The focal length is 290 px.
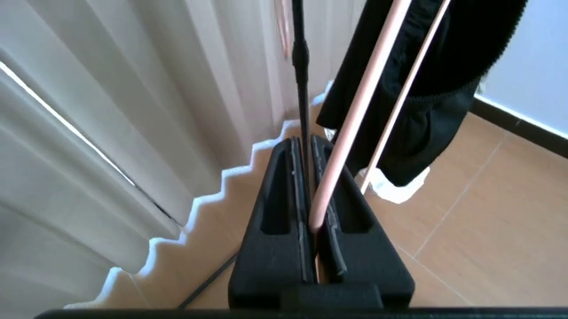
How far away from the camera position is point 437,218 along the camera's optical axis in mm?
1149

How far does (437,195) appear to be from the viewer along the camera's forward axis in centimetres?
120.2

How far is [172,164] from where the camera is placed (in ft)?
3.346

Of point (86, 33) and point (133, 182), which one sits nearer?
point (86, 33)

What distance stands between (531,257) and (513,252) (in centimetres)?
5.3

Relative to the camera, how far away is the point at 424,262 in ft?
3.498

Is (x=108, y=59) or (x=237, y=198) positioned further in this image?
(x=237, y=198)

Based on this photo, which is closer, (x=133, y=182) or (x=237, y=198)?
(x=133, y=182)

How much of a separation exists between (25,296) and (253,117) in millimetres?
914

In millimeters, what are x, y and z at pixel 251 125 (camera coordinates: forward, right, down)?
(1172, -120, -139)

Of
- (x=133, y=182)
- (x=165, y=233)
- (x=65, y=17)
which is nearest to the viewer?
(x=65, y=17)

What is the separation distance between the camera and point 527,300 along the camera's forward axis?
959 millimetres

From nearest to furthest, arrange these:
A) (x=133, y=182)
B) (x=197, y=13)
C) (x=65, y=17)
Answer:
(x=65, y=17), (x=197, y=13), (x=133, y=182)

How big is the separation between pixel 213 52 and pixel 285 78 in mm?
375

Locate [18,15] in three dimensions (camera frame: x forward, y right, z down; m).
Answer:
(0.511, -0.465, -0.256)

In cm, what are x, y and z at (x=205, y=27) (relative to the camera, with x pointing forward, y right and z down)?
(75.3, -19.8, -34.5)

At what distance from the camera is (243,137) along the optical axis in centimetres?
117.7

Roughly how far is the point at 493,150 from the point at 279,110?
0.964 m

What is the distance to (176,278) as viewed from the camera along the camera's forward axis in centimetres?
111.6

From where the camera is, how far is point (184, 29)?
2.367ft

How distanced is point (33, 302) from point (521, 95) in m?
1.922

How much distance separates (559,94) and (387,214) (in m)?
0.791

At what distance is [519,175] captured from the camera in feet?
3.952
